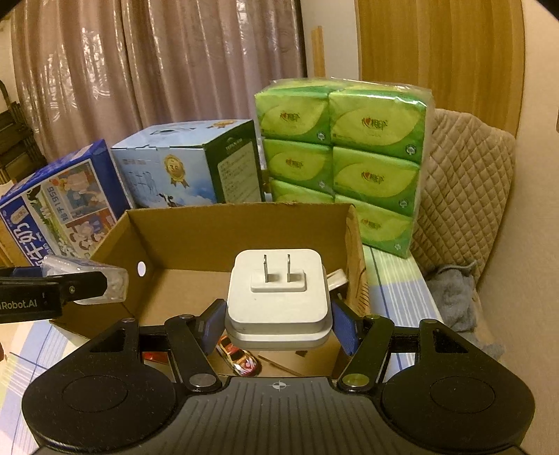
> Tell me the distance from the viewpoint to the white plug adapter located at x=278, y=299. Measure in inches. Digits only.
4.9
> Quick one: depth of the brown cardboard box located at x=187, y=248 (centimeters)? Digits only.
38.3
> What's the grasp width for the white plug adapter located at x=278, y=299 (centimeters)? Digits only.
5.0
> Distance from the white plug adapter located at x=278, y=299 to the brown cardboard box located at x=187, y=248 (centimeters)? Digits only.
29.3
